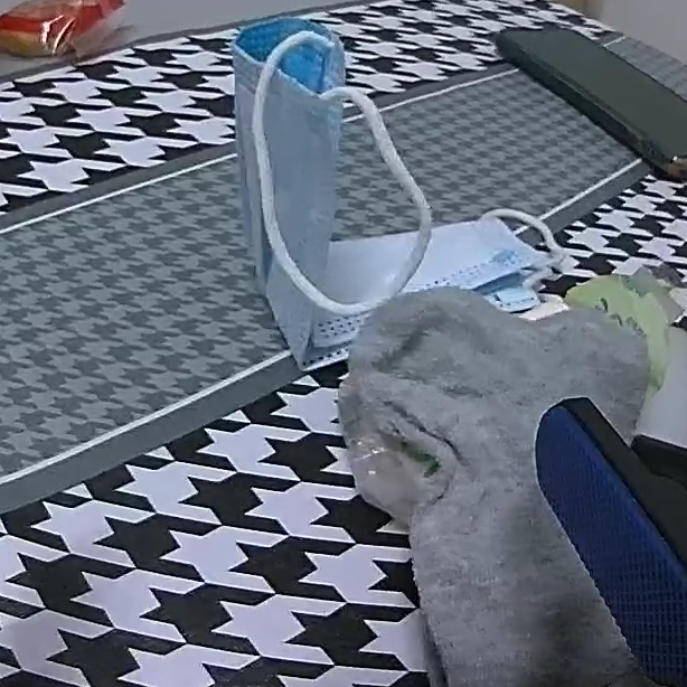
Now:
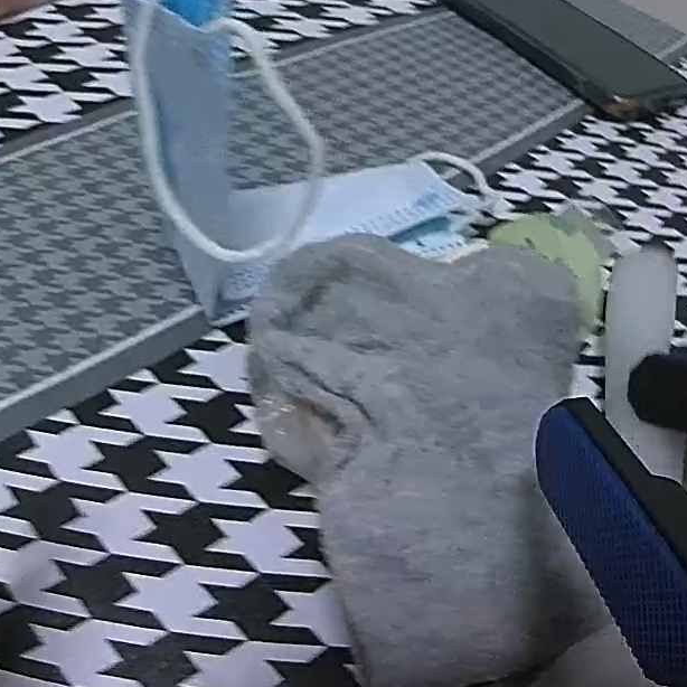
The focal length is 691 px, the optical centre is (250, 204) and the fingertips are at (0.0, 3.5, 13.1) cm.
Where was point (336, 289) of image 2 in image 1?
[434, 336]
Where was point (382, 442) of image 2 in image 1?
[472, 481]
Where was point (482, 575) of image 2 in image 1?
[552, 606]
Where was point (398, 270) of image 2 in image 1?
[487, 323]
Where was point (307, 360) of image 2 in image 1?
[405, 402]
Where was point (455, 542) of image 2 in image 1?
[530, 575]
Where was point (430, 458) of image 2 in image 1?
[512, 497]
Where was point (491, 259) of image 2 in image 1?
[572, 320]
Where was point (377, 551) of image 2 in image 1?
[464, 581]
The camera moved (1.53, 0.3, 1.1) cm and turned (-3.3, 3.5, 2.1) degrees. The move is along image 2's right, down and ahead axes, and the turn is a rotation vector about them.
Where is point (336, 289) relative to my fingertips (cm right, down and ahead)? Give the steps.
Same point in image 1: (434, 336)
Lens distortion: too large to triangulate
Depth ≈ 15.8 cm
Right of the camera = (x − centre x) × depth ÷ focal length = (336 − 250) × 15.8 ÷ 691 = 2.0 cm
Down from the camera = (y − centre y) × depth ÷ focal length = (289 − 204) × 15.8 ÷ 691 = 1.9 cm
From the fingertips = (right, down, depth) − fingertips = (2.0, 1.9, 15.8) − (0.0, 3.5, 13.1) = (2.0, -1.6, 2.7) cm
Is that point where the fingertips would close? no
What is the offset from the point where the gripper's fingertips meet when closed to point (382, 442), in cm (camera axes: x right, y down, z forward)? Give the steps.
Same point in image 1: (472, 481)
Lens distortion: too large to triangulate
Depth ≈ 13.0 cm
Right of the camera ≈ 2.6 cm
Down from the camera ≈ 4.7 cm
From the fingertips = (right, down, depth) − fingertips = (2.6, 4.7, 13.0) − (0.0, 3.5, 13.1) = (2.6, 1.2, -0.1) cm
Is that point where the fingertips would close? maybe
